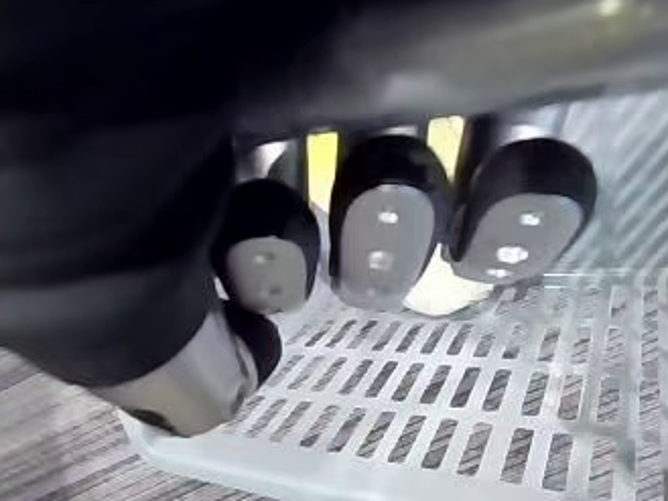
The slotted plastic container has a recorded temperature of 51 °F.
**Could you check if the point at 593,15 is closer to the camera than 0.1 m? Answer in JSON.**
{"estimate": true}

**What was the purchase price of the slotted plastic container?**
The photo cannot show its price.

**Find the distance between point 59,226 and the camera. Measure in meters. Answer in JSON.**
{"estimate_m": 0.061}

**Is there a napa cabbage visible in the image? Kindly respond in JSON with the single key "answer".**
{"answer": "no"}

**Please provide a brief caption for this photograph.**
Robotic fingers above a slotted basket

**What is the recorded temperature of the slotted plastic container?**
51 °F

